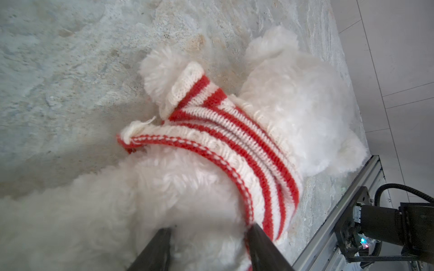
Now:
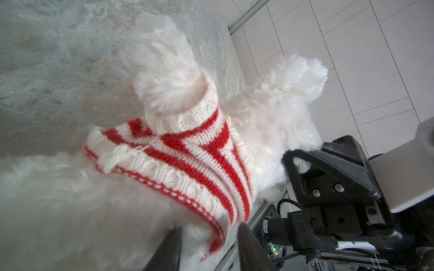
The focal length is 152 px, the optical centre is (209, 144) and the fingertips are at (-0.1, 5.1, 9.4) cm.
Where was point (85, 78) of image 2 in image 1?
[150, 32]
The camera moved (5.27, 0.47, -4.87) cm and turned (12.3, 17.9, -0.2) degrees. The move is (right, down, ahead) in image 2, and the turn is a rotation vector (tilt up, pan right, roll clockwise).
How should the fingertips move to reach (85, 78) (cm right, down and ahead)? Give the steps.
In image 1: (150, 32)
Lens distortion: small
Without the rotation = (150, 32) rotated by (-12.3, -17.9, 0.2) degrees = (99, 61)
Parallax in y = 61 - 78 = -17 px
Pixels from centre = 61 - 144 = -83 px
Depth = (focal length · move down - pixels from centre · move ahead) / parallax = (152 · 0.47 - (-83) · (-4.87)) / (-17) = (71.44 - 404.21) / (-17) = -332.77 / (-17) = 19.6 cm
Right of the camera ≈ -16.0 cm
Down from the camera ≈ -8.0 cm
Offset = (right, down, depth) - fingertips = (-16.0, -8.0, 19.6) - (-0.1, 5.1, 9.4) = (-15.9, -13.1, 10.2) cm
Between the fingers? no
